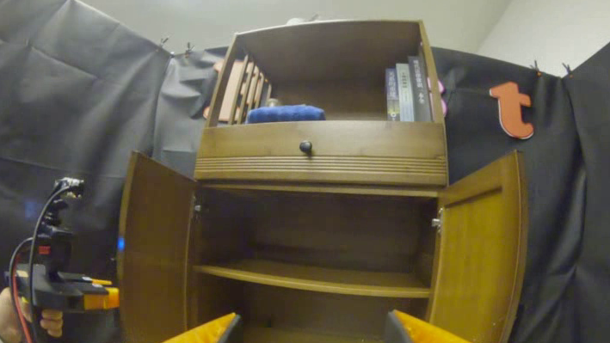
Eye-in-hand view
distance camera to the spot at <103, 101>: 0.955 m
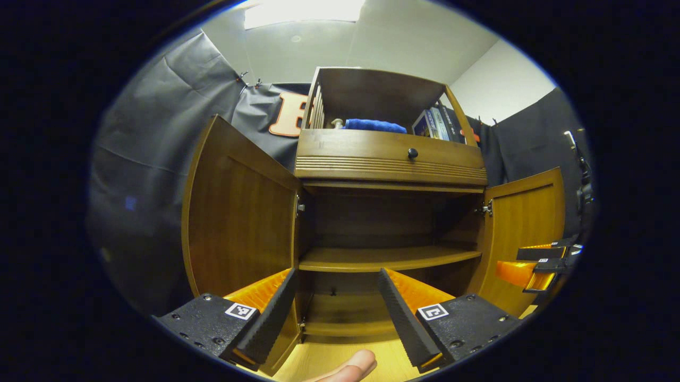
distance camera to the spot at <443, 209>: 0.567 m
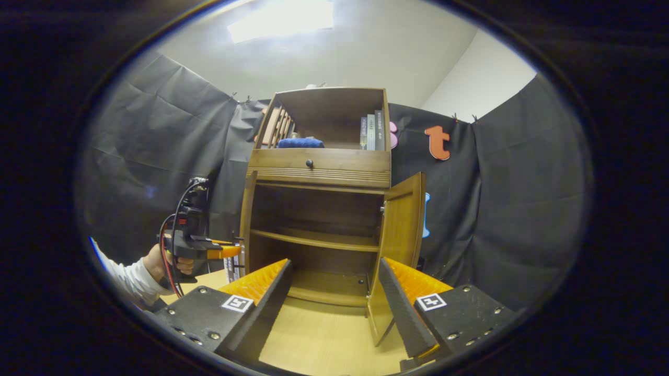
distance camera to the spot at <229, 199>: 0.919 m
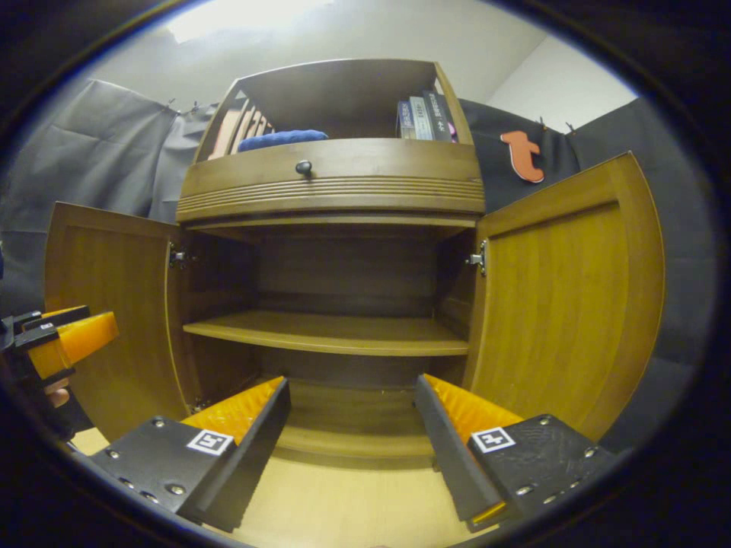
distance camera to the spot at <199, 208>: 0.193 m
